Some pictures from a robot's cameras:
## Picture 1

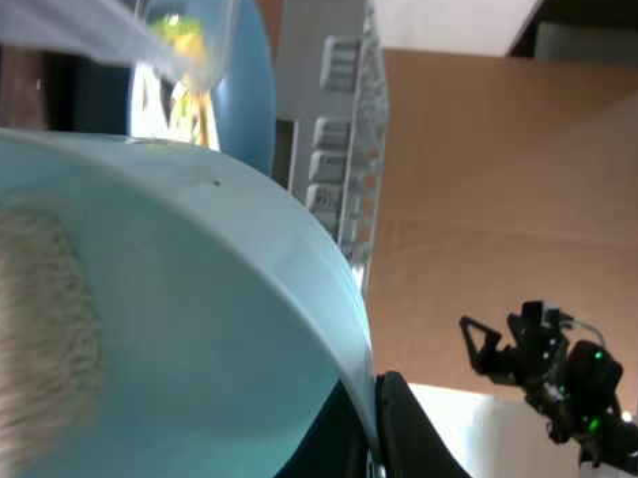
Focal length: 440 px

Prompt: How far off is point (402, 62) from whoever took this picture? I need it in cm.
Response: 105.1

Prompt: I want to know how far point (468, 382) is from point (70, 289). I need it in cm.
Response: 106.7

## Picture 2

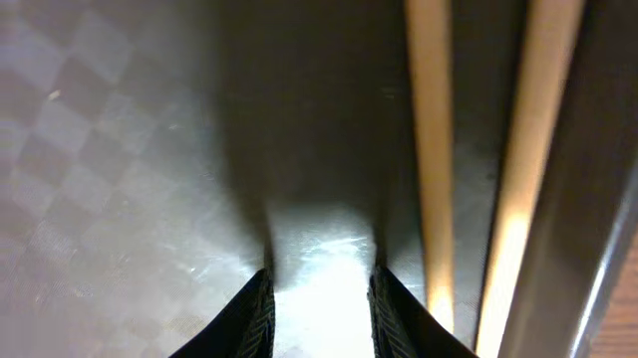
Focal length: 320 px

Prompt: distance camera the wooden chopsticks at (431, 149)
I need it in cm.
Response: 7.9

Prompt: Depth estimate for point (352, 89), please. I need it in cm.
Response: 7.6

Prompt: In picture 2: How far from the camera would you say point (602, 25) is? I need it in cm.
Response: 6.8

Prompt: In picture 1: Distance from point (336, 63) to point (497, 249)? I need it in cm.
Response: 68.9

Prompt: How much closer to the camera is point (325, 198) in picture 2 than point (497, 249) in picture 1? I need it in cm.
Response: 93.5

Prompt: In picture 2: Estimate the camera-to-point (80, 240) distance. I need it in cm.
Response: 10.0

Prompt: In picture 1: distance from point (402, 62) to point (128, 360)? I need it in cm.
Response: 104.4

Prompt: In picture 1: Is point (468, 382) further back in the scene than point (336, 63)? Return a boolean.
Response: True

